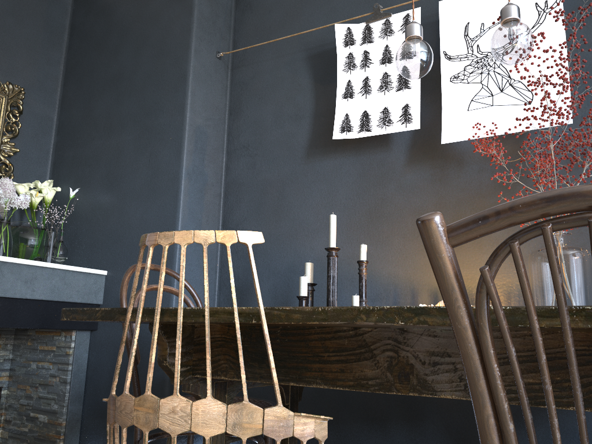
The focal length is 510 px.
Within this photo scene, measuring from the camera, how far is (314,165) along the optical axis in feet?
8.04

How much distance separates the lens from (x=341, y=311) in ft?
2.81

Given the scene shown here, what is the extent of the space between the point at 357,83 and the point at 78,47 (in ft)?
6.25

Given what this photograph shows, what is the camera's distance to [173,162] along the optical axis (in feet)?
8.31

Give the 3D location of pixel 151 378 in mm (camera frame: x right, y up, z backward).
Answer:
(-244, -250, -863)

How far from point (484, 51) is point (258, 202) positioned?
1.23 meters

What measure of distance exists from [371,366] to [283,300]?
135 centimetres

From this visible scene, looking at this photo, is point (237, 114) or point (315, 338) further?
point (237, 114)

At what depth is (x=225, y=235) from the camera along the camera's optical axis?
0.87 metres

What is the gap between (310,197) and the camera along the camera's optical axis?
2.43m

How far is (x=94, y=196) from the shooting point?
2.81 m

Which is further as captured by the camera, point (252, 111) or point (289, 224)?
point (252, 111)

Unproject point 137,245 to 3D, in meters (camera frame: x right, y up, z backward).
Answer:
(-0.79, -0.08, -2.56)

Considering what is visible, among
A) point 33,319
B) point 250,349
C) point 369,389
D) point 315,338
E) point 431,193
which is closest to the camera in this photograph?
point 369,389

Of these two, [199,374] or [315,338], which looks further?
[199,374]

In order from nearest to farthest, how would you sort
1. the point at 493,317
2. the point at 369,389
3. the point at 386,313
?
the point at 493,317 → the point at 386,313 → the point at 369,389

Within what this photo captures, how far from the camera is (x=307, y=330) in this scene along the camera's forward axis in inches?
46.0

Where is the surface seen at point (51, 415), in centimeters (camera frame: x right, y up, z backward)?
(-119, -90, -249)

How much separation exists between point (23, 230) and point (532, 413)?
8.05 feet

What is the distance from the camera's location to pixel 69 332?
8.32 ft

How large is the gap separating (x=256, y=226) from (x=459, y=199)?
1.00 metres

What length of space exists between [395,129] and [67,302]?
5.67 ft

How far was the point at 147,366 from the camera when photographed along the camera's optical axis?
2370mm
